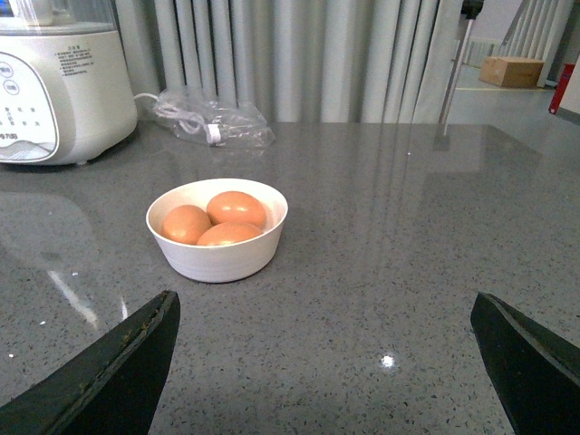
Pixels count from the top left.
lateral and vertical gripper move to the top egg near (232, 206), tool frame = 6 centimeters to the left, 8 centimeters down
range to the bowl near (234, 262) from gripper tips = 18 centimeters
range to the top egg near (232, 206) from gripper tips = 24 centimeters
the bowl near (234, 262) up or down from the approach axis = down
